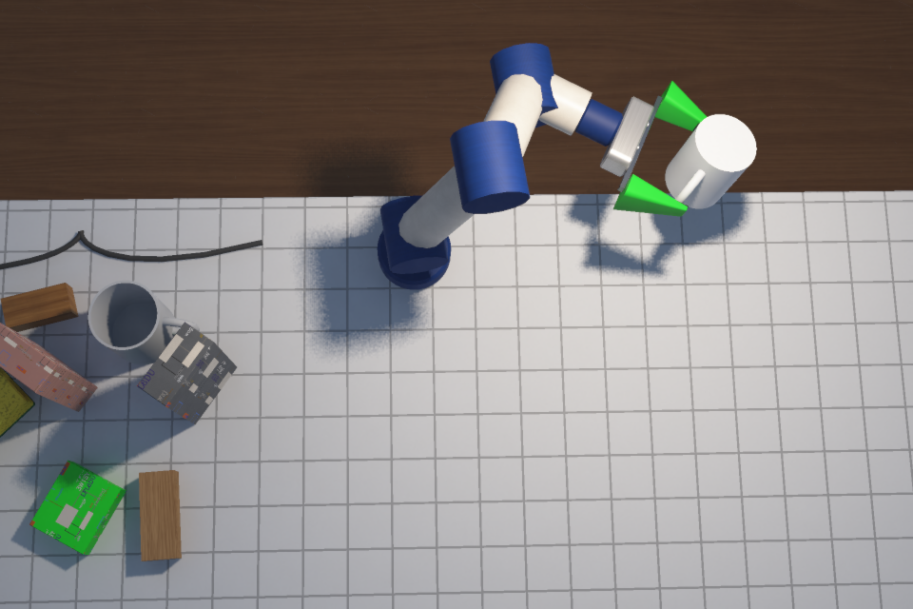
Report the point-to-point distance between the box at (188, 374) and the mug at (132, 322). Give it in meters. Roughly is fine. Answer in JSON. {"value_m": 0.2}
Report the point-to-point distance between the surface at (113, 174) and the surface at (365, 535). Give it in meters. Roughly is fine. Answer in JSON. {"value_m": 1.1}
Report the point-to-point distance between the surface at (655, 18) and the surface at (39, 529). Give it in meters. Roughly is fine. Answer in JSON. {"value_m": 1.5}
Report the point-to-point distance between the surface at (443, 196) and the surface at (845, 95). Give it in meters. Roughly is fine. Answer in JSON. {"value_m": 1.3}
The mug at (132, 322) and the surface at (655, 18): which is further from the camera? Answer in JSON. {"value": "surface at (655, 18)"}
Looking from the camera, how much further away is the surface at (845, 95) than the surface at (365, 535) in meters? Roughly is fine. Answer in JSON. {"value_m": 0.9}
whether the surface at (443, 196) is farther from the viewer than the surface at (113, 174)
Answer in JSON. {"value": false}
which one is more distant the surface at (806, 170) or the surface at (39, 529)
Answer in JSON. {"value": "surface at (806, 170)"}
